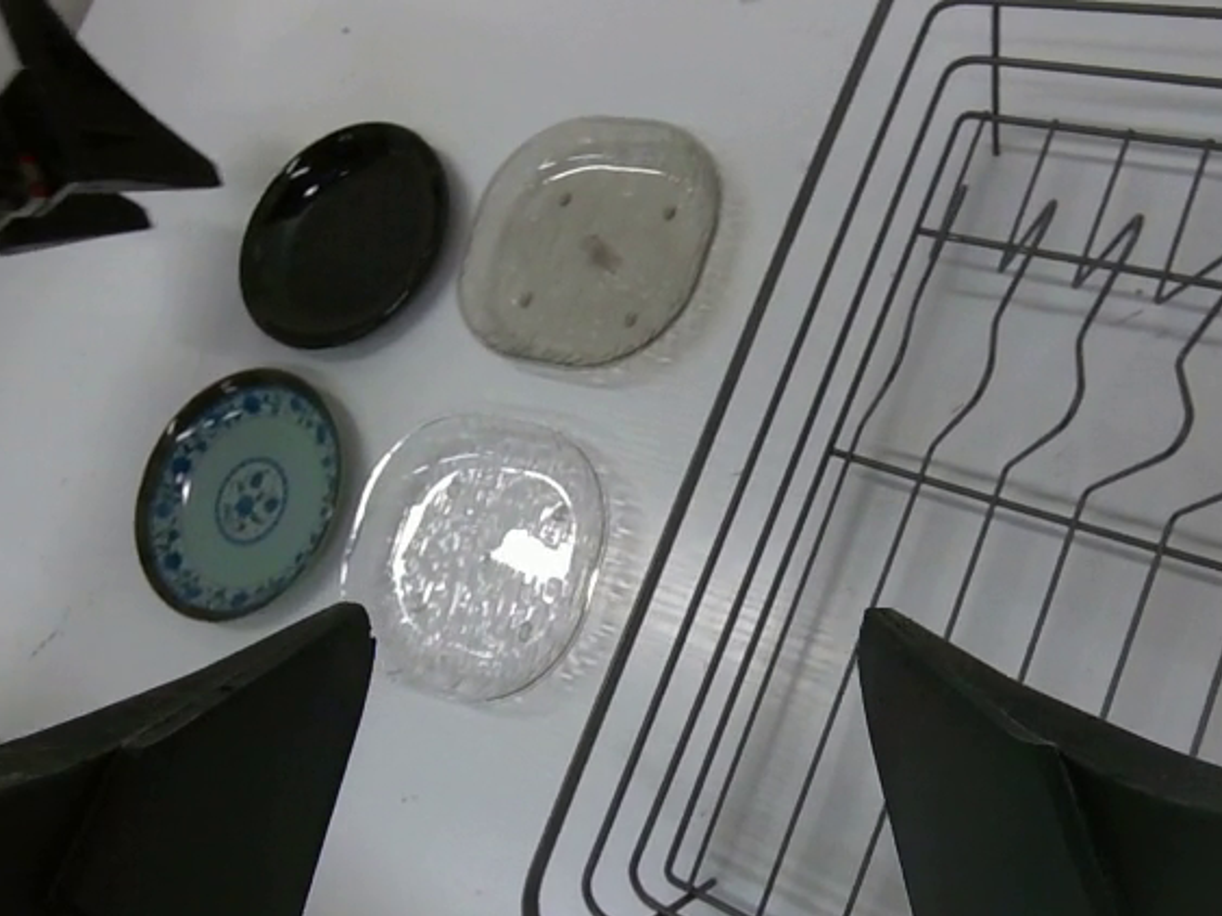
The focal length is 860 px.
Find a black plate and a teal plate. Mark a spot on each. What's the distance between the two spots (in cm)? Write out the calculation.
Black plate: pixel (348, 226), depth ≈ 52.5 cm
Teal plate: pixel (242, 478), depth ≈ 50.4 cm
Gap across the image ≈ 16.6 cm
Depth gap = 52.5 − 50.4 = 2.1 cm
Distance = √(gap across the image² + depth gap²) = √(16.6² + 2.1²) = 16.7 cm
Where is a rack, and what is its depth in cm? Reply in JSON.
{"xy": [1008, 417], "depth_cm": 36.6}
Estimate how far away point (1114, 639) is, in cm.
33.3
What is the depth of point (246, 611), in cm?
46.9
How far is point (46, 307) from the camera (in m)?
0.61
